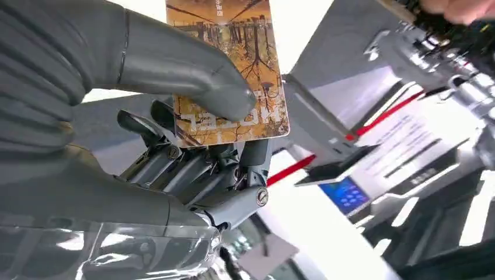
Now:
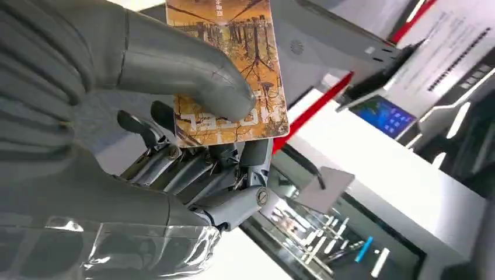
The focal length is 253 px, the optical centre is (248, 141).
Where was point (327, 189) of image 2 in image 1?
[270, 257]
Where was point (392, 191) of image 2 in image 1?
[334, 267]
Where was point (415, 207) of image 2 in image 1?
out of view
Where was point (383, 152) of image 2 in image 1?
[333, 226]
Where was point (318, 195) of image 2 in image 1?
[259, 261]
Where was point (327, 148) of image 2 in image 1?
[284, 210]
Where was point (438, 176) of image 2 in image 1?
[379, 260]
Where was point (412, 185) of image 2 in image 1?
[354, 265]
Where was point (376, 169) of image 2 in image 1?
[324, 242]
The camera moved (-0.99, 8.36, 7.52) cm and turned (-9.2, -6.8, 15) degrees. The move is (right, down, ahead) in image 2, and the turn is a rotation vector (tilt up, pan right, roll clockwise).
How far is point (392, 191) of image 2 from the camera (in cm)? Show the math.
Same point in image 1: (334, 267)
Lens distortion: small
Without the rotation = (334, 267) rotated by (9.2, 6.8, -15) degrees = (388, 196)
Shift in y = 196 − 191 = 5 px, too small to triangulate
Depth by eye ≈ 282.3 cm
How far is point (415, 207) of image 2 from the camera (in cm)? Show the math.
Same point in image 1: out of view, so can't triangulate
Depth by eye ≈ 272.1 cm
